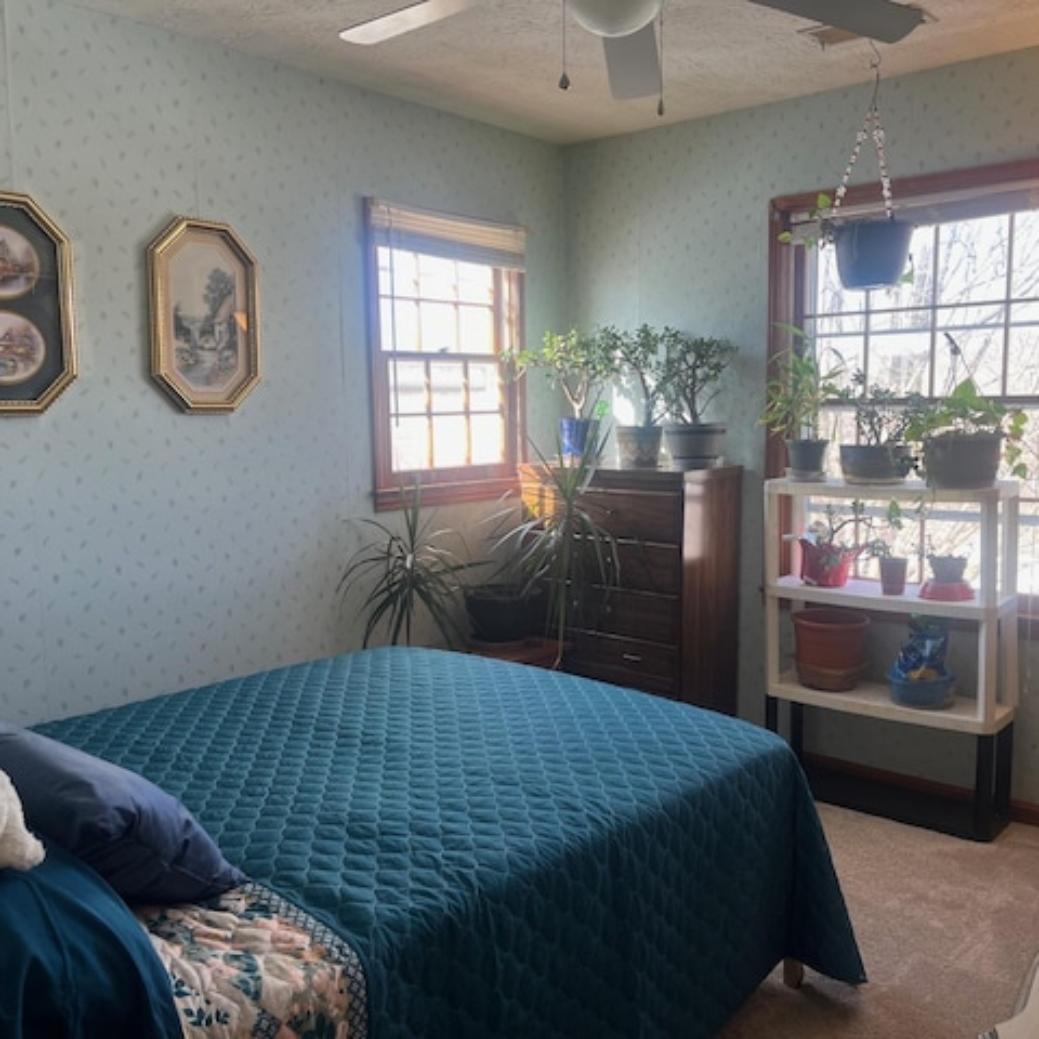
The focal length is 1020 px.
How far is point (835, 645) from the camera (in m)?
3.625
